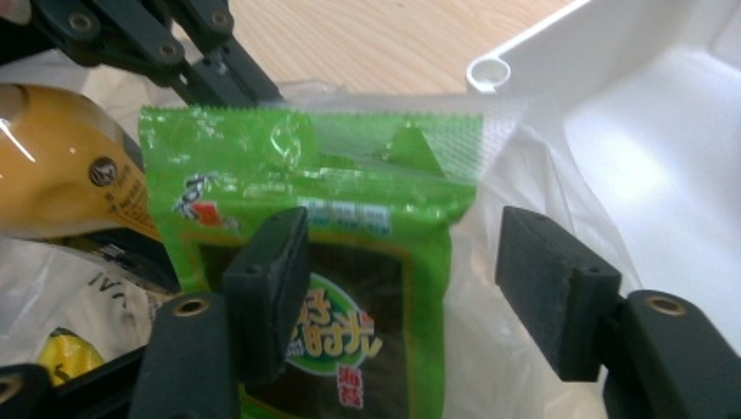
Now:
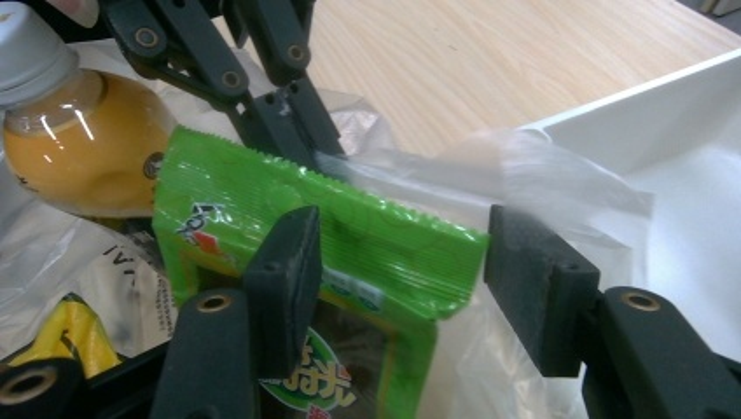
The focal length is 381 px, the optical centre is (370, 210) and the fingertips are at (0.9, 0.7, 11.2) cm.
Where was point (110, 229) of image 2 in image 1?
[78, 250]
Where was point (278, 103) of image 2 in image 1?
[215, 63]
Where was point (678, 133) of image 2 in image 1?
[640, 39]
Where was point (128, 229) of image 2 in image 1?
[94, 245]
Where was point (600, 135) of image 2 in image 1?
[559, 54]
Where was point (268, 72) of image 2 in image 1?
[197, 44]
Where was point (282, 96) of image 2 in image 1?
[216, 57]
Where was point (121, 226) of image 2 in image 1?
[86, 242]
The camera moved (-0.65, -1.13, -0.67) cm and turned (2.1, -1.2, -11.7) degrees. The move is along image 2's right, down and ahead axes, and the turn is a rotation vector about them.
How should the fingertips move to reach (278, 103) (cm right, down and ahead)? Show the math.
Same point in image 1: (215, 63)
Lens distortion: small
Corrected for the turn = (215, 63) rotated by (-2.1, 1.2, 11.7) degrees = (257, 53)
Parallax in y = 53 - 103 = -50 px
Pixels from centre = 53 - 210 = -157 px
Depth = (focal length · move down - pixels from centre · move ahead) / parallax = (381 · (-1.13) - (-157) · (-0.67)) / (-50) = (-430.53 - 105.19) / (-50) = -535.72 / (-50) = 10.7 cm
Right of the camera = (x - centre x) · depth / focal length = (278 - 370) · 10.7 / 381 = -2.6 cm
Down from the camera = (y - centre y) · depth / focal length = (103 - 210) · 10.7 / 381 = -3.0 cm
From the fingertips = (right, down, depth) - fingertips = (-2.6, -3.0, 10.7) - (0.9, 0.7, 11.2) = (-3.5, -3.7, -0.5) cm
Between the fingers? no
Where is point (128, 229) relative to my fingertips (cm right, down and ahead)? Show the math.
Same point in image 1: (94, 245)
Lens distortion: small
Corrected for the turn = (94, 245) rotated by (-2.1, 1.2, 11.7) degrees = (103, 203)
Parallax in y = 203 - 229 = -26 px
Pixels from centre = 203 - 210 = -7 px
Depth = (focal length · move down - pixels from centre · move ahead) / parallax = (381 · (-1.13) - (-7) · (-0.67)) / (-26) = (-430.53 - 4.69) / (-26) = -435.22 / (-26) = 16.7 cm
Right of the camera = (x - centre x) · depth / focal length = (128 - 370) · 16.7 / 381 = -10.6 cm
Down from the camera = (y - centre y) · depth / focal length = (229 - 210) · 16.7 / 381 = 0.8 cm
From the fingertips = (right, down, depth) - fingertips = (-10.6, 0.8, 16.7) - (0.9, 0.7, 11.2) = (-11.5, 0.1, 5.5) cm
Between the fingers? no
